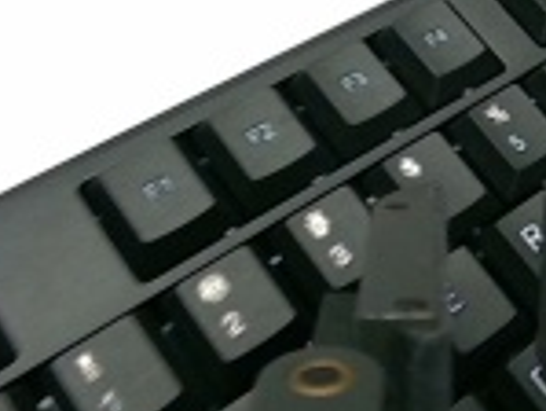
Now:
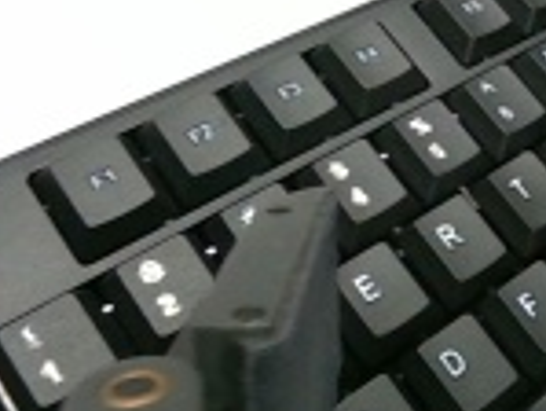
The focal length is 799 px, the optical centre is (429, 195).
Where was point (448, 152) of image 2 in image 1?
[529, 143]
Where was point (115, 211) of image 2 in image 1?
[172, 222]
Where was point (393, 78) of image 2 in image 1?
[465, 63]
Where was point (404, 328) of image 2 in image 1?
[491, 342]
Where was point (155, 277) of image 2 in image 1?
[218, 294]
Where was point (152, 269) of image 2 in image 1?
[213, 285]
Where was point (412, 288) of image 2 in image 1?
[497, 296]
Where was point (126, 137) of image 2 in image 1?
[180, 140]
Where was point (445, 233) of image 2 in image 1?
[530, 233]
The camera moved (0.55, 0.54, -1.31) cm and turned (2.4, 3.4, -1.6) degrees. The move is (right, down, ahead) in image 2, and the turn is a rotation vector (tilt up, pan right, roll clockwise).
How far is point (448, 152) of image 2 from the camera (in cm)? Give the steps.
In image 1: (529, 143)
Lens distortion: small
Without the rotation = (529, 143) rotated by (-2.4, -3.4, 1.6) degrees = (482, 179)
Disparity in x = 482 − 448 = 34 px
Pixels from centre = 482 − 429 = 53 px
Depth = (focal length × move right − pixels from centre × move ahead) ÷ disparity = (799 × 0.55 − 53 × (-1.31)) ÷ 34 = (439.45 − (-69.43)) ÷ 34 = 508.88 ÷ 34 = 15.0 cm
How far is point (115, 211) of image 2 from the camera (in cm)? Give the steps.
In image 1: (172, 222)
Lens distortion: small
Without the rotation = (172, 222) rotated by (-2.4, -3.4, 1.6) degrees = (117, 248)
Disparity in y = 248 − 211 = 37 px
Pixels from centre = 248 − 195 = 53 px
Depth = (focal length × move down − pixels from centre × move ahead) ÷ disparity = (799 × 0.54 − 53 × (-1.31)) ÷ 37 = (431.46 − (-69.43)) ÷ 37 = 500.89 ÷ 37 = 13.5 cm
